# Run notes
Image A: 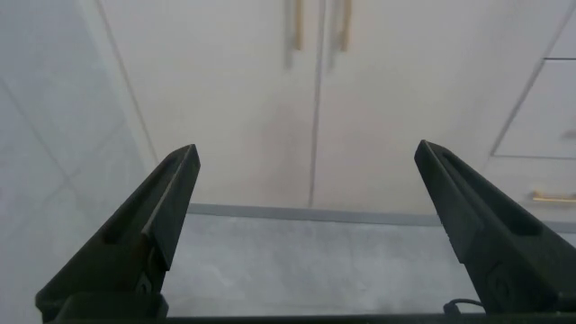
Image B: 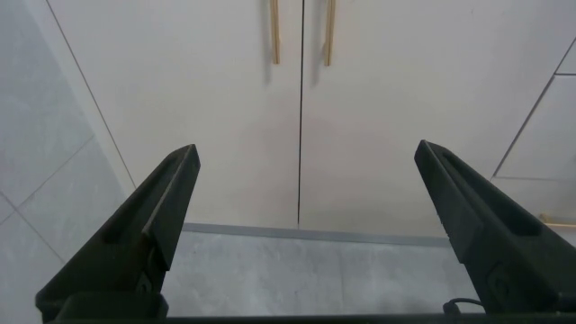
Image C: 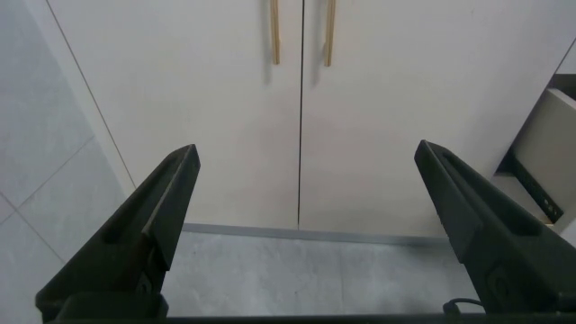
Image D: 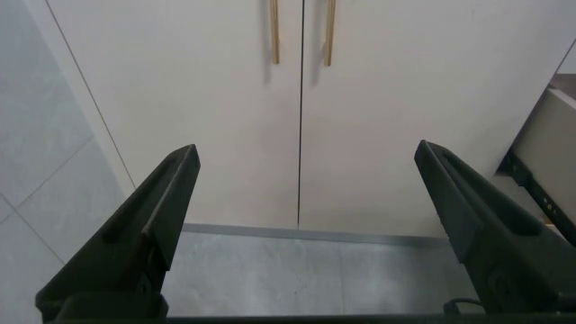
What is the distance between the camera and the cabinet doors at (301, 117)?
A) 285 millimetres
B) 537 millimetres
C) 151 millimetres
B) 537 millimetres

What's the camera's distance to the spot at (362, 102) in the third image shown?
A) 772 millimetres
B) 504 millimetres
B) 504 millimetres

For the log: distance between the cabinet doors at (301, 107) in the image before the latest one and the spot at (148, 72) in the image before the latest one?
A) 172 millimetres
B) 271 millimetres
B) 271 millimetres

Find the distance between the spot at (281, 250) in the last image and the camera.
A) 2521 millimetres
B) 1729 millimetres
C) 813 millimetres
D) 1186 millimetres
C) 813 millimetres

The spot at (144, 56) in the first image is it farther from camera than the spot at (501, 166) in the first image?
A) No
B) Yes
A) No

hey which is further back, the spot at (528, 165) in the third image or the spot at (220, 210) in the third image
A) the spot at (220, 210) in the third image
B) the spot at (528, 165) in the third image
A) the spot at (220, 210) in the third image

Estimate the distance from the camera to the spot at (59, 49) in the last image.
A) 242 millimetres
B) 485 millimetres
B) 485 millimetres

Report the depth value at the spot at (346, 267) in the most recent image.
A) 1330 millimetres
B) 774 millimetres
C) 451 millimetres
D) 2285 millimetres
B) 774 millimetres

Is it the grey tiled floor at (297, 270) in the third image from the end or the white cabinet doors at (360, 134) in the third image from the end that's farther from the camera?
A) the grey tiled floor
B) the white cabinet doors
A) the grey tiled floor

